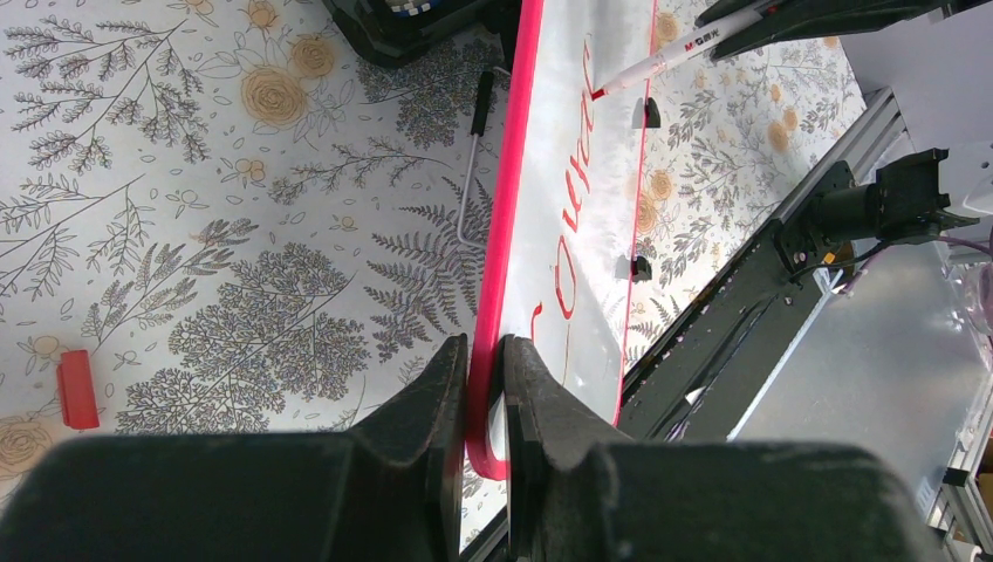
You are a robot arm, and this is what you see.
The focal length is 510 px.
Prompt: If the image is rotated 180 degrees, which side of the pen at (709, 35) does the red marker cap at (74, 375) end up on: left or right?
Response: Right

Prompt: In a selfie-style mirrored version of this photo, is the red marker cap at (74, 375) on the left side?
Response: No

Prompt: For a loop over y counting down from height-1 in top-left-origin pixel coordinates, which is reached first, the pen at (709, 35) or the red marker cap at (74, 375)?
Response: The red marker cap

